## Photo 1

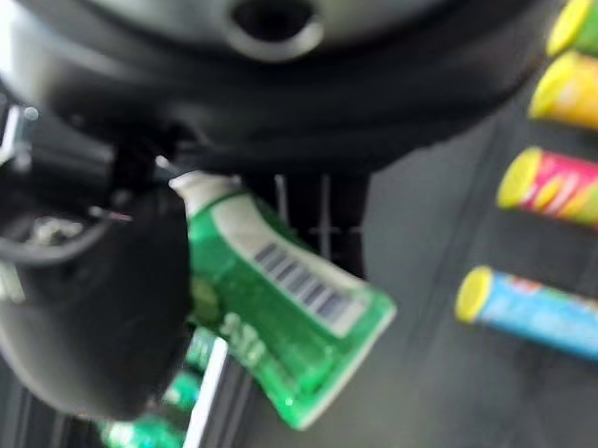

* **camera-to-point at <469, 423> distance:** 21.4 in.
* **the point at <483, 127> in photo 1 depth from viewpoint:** 21.5 in.
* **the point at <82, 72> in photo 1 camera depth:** 2.1 in.
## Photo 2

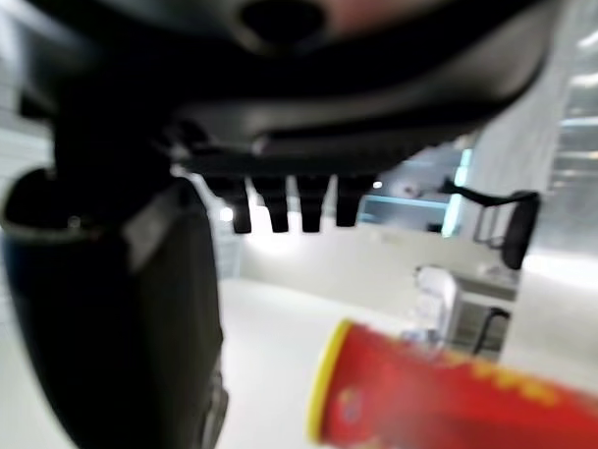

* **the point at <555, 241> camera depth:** 15.4 in.
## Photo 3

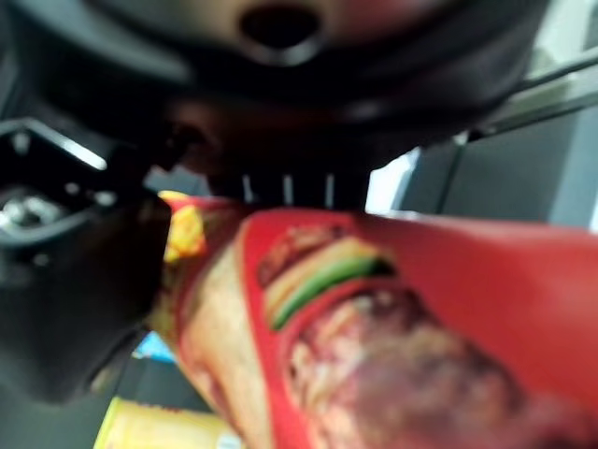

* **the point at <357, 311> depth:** 2.1 in.
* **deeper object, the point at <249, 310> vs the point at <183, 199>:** The point at <183, 199>.
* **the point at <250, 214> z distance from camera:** 3.1 in.
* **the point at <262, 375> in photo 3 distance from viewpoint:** 2.4 in.
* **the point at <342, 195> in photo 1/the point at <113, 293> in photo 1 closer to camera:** The point at <113, 293> in photo 1.
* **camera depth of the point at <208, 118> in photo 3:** 2.4 in.
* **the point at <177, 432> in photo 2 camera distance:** 3.5 in.
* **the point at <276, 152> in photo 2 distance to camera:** 3.1 in.
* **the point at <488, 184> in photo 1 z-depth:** 21.3 in.
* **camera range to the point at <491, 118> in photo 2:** 2.8 in.
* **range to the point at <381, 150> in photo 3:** 2.6 in.
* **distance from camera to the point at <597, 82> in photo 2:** 13.3 in.
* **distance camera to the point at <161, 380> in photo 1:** 3.7 in.
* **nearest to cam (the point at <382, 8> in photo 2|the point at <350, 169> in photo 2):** The point at <382, 8> in photo 2.
